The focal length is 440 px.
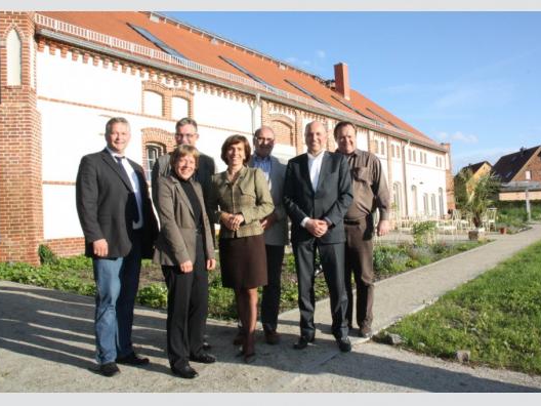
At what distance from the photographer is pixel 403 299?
597cm

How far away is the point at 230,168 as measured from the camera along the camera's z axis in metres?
3.98

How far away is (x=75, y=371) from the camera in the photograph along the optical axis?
370 cm

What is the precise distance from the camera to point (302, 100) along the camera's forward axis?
19.5 m

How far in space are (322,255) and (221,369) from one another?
1353 millimetres

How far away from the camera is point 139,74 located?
13024 millimetres

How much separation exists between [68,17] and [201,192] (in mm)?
12479

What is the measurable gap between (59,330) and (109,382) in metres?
1.86

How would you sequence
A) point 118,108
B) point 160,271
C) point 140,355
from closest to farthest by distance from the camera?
point 140,355, point 160,271, point 118,108

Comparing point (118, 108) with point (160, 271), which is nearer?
point (160, 271)

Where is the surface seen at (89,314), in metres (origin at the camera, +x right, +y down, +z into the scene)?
(-2.32, 1.42, 5.73)

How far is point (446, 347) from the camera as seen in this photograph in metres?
3.89

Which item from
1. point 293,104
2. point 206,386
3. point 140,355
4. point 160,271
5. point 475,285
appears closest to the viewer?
point 206,386

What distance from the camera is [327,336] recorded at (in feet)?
14.4

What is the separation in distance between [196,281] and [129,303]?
0.71 m

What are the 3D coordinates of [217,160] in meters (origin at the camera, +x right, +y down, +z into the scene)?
(-1.84, -1.49, 15.51)

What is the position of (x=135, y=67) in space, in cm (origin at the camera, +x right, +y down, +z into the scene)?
(-389, -392, 1289)

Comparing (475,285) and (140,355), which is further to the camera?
(475,285)

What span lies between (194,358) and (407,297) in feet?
11.3

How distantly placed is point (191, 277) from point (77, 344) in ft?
5.59

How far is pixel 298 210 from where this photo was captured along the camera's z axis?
13.6ft

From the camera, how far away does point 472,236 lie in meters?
15.9

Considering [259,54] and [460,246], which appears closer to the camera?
[460,246]
